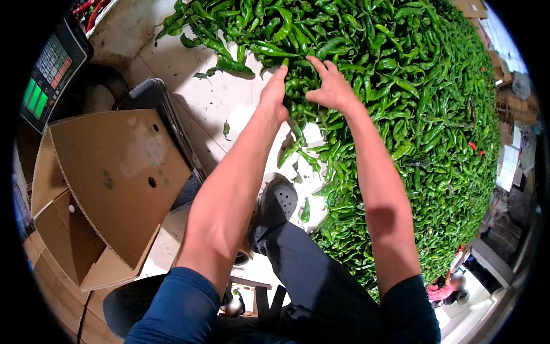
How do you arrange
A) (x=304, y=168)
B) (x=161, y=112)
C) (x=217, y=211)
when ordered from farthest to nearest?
(x=304, y=168) → (x=161, y=112) → (x=217, y=211)

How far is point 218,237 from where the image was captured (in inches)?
8.41

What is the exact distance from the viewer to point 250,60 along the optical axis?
396 millimetres

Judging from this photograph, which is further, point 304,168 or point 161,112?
point 304,168

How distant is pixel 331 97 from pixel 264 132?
0.14 meters

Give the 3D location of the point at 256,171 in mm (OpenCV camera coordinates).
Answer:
(-38, -4, 276)

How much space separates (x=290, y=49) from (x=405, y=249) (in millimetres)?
498

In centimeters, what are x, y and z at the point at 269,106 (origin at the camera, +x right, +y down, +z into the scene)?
(-2.0, -13.0, 32.1)

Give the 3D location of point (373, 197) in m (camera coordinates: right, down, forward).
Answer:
(0.160, 0.041, 0.270)

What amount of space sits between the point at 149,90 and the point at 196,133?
0.18m

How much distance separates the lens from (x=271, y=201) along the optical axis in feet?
1.66

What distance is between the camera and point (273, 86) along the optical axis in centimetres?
33.1

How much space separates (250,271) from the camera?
652 mm

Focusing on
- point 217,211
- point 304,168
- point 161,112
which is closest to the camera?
point 217,211

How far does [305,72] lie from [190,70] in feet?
1.00

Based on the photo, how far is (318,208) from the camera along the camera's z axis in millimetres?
601

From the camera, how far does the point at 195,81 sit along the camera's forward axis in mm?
385

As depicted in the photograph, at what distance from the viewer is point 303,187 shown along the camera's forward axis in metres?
0.56

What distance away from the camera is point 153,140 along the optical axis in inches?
10.00

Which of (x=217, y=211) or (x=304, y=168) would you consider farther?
(x=304, y=168)

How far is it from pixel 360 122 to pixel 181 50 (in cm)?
48.2

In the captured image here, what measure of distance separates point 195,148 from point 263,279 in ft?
2.01
